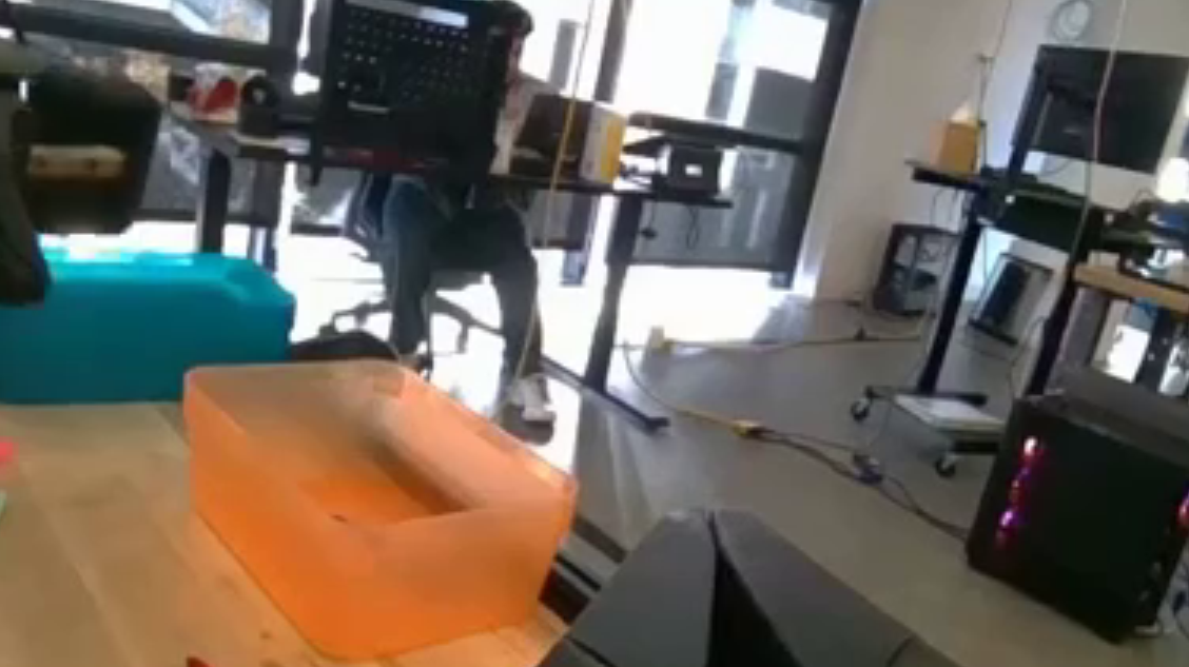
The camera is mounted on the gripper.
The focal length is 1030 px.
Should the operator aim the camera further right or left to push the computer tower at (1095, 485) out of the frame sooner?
Left
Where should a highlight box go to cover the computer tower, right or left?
Right
